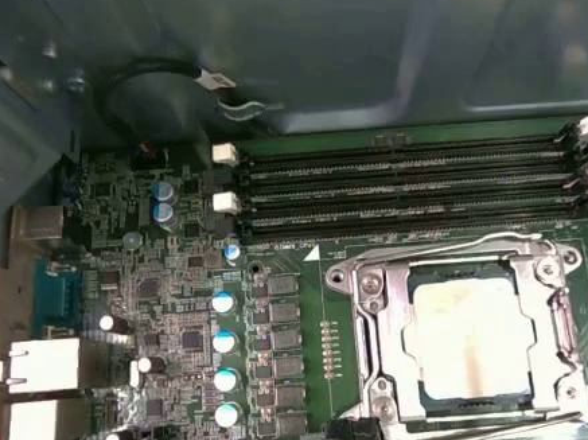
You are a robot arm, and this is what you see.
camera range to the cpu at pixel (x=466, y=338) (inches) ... 8
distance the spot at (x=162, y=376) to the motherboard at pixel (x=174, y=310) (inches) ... 1
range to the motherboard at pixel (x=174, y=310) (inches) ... 8
